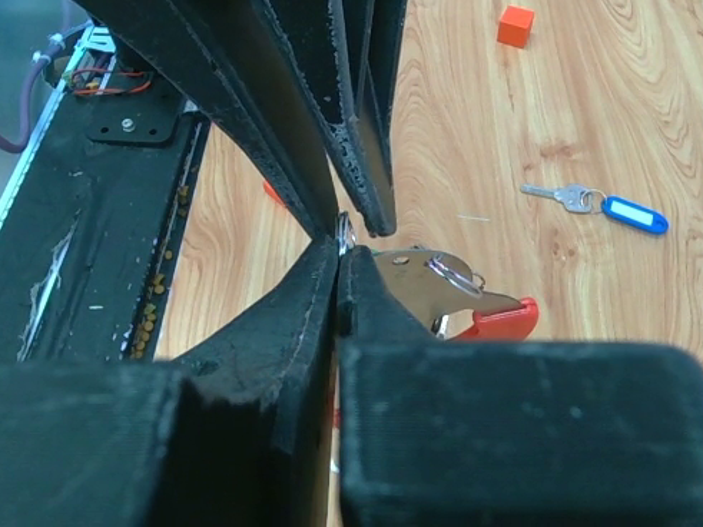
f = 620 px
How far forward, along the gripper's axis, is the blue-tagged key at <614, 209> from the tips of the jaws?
19.0 centimeters along the approach axis.
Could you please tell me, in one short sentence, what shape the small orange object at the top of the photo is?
It is shaped like a small cube.
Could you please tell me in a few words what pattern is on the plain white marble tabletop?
It's not marble; it's wood-grained.
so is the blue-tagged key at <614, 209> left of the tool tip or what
No
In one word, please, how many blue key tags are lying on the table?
One
